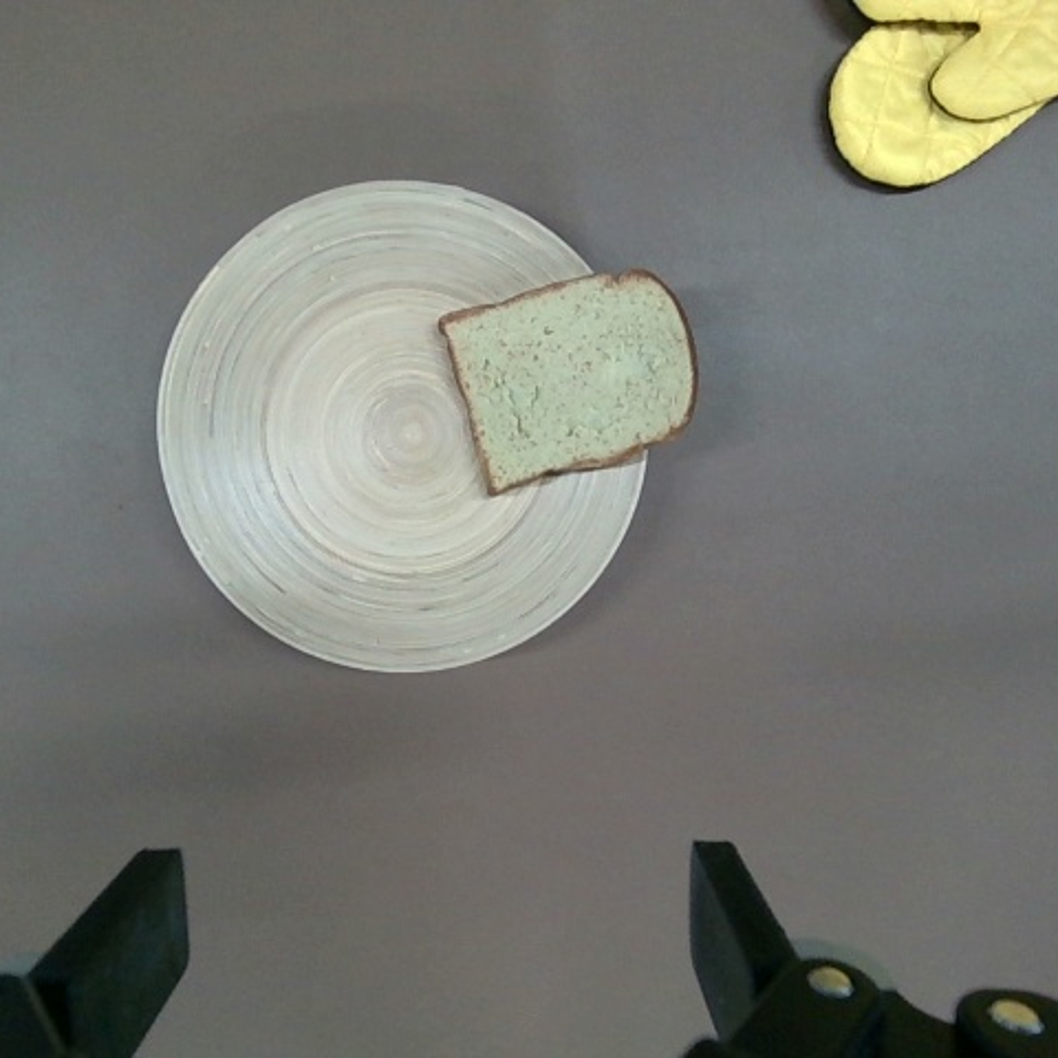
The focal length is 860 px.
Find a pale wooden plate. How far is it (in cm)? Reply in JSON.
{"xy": [336, 463], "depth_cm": 56.0}
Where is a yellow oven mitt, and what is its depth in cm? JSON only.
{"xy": [986, 65], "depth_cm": 50.5}
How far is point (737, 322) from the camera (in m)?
0.55
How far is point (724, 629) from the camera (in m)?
0.57
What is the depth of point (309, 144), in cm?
54.6
